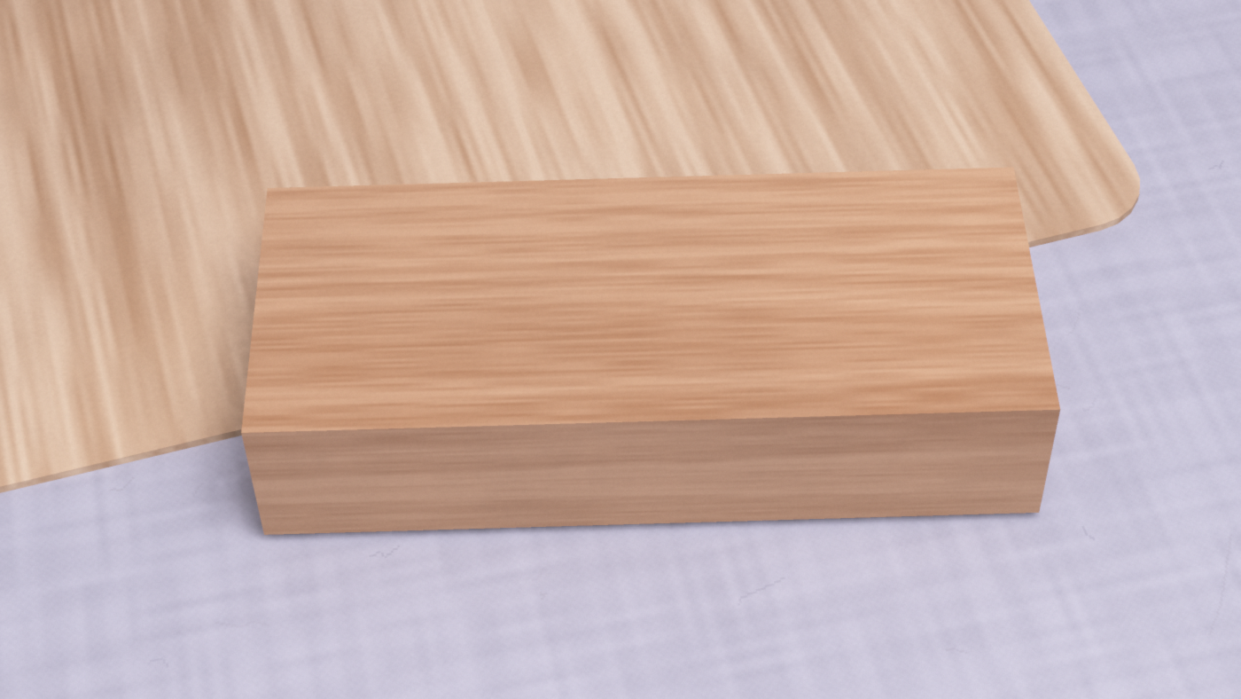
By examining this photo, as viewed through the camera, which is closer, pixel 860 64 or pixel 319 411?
pixel 319 411

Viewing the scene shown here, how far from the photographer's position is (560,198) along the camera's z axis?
0.353m

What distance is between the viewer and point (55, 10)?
421mm

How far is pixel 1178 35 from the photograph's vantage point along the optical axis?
414mm

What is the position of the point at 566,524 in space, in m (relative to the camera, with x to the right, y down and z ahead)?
(-0.008, 0.026, 0.342)

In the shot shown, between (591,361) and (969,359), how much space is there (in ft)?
0.179

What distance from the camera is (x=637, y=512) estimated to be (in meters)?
0.340

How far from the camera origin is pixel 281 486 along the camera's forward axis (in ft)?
1.094

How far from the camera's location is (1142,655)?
328 mm

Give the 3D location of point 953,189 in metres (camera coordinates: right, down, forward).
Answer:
(0.051, -0.025, 0.353)

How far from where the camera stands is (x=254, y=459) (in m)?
0.329

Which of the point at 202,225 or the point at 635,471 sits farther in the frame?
the point at 202,225

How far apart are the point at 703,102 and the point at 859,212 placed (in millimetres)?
61

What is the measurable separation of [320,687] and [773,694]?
2.54 inches

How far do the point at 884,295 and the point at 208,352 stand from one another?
10.9 centimetres

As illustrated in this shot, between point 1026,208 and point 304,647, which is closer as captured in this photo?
point 304,647

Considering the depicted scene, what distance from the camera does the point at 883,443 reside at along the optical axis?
32.9 cm
